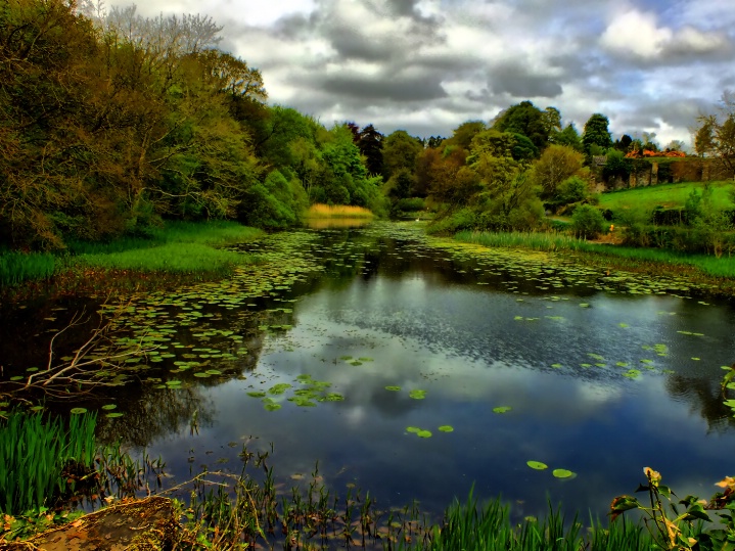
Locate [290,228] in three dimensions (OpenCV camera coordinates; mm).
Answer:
(-5403, -3319, 35320)

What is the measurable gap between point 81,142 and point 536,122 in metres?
60.1

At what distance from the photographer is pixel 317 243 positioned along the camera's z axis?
80.0 ft

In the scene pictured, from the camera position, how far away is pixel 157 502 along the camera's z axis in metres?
2.42

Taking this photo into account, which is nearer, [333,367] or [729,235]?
[333,367]

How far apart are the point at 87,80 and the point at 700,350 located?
42.9 feet

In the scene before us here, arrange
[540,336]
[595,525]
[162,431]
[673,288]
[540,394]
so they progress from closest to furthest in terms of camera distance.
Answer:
[595,525] → [162,431] → [540,394] → [540,336] → [673,288]

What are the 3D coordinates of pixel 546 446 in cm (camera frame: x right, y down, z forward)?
(179, 171, 495)

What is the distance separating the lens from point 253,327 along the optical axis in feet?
29.0

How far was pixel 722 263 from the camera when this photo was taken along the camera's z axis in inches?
629

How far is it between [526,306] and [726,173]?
71.1 ft

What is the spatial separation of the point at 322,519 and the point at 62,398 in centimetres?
351

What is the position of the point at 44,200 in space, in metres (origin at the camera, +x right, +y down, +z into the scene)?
(-7.62, -1.76, 11.91)

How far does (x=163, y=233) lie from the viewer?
20463 millimetres

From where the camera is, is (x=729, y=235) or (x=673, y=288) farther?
(x=729, y=235)

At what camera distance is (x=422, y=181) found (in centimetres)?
6626

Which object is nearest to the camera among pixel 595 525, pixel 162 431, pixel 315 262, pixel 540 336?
pixel 595 525

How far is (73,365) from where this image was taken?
177 inches

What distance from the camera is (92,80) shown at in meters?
12.1

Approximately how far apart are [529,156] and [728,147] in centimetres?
3154

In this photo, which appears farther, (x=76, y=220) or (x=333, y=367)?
(x=76, y=220)

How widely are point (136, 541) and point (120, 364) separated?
4964mm

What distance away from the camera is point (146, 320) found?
8.65 meters
